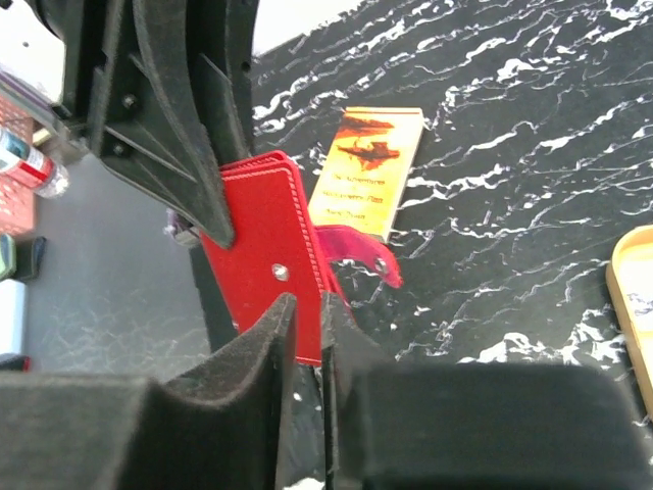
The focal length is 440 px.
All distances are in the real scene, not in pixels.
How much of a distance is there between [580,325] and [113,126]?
0.42 m

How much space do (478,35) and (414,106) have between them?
135 millimetres

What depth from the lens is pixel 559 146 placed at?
49.4 centimetres

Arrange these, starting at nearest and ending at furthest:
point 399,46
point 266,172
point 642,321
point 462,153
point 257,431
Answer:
point 257,431
point 266,172
point 642,321
point 462,153
point 399,46

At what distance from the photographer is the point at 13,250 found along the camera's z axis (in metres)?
0.72

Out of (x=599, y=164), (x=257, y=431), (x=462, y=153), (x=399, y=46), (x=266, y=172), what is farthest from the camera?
(x=399, y=46)

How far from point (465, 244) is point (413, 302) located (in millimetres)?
86

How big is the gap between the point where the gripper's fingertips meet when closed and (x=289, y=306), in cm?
1.8

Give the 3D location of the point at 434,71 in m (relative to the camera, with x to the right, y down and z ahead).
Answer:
(0.146, -0.234, 0.598)

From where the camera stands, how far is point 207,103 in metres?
0.22

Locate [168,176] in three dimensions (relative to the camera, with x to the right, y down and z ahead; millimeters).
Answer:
(-77, -34, 218)

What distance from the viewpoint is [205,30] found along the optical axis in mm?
202

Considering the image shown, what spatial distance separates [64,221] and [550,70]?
0.77 metres

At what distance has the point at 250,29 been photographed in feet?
0.69

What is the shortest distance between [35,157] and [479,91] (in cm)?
70.0

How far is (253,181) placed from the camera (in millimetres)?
201

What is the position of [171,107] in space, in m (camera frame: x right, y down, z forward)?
(-0.065, -0.058, 0.187)

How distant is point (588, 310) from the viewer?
1.371ft

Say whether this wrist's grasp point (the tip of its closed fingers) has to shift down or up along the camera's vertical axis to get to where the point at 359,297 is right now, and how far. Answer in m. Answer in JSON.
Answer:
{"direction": "down", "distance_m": 0.041}

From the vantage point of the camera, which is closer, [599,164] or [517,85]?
[599,164]

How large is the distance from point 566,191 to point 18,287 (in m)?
0.79

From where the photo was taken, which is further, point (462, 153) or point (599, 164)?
point (462, 153)

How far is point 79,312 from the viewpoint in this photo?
0.65 metres

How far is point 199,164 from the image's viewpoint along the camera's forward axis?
20.2 cm

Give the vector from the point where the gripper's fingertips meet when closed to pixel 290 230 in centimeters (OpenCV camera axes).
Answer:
(-1.0, -2.6, 5.0)

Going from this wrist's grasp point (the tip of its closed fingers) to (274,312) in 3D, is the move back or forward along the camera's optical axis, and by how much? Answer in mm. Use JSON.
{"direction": "back", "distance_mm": 26}
